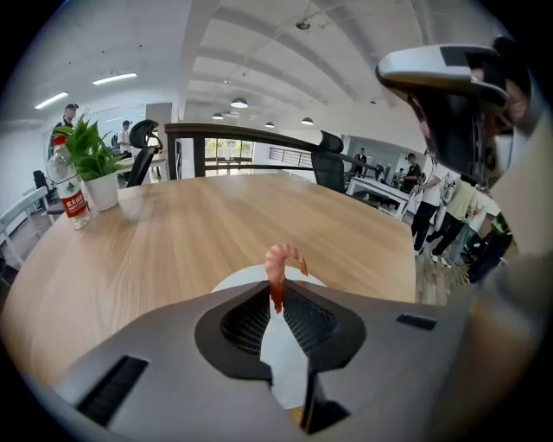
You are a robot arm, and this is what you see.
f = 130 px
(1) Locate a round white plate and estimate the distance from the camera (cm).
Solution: (x=231, y=280), 15 centimetres
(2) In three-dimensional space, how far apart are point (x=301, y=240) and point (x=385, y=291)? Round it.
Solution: Around 18 centimetres
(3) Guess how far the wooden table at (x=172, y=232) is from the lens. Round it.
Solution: Around 21 centimetres
